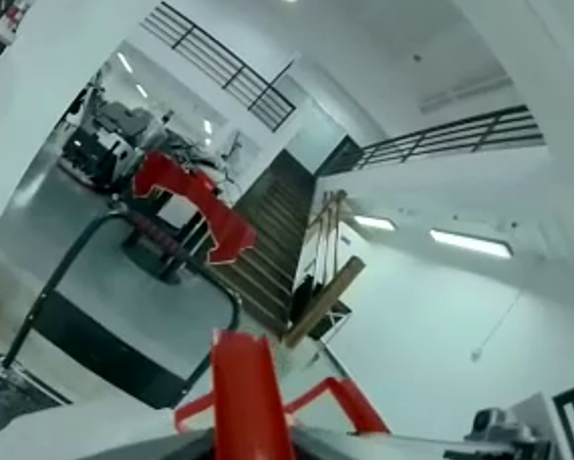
[request] What's the extra depth of the spot at x=347, y=75 beyond the spot at x=75, y=142, in meters? Digits only.
[reply] 4.03
[request] What is the direct line distance between the spot at x=101, y=255 and the spot at x=113, y=337, in meters? Digits only.
[reply] 1.30
[request] What's the depth of the spot at x=182, y=291 in this frame, in meters? Digits only.
[reply] 2.25
[request] depth of the spot at x=510, y=329
Report lengths in meters. Digits only.
[reply] 2.63
[request] Please tell me the depth of the spot at x=101, y=255 as seen from the camera. Report lengths in meters. Digits only.
[reply] 1.78
[request] What's the distance to the spot at x=113, y=337 from the camera position, in meters? Digits only.
[reply] 0.72
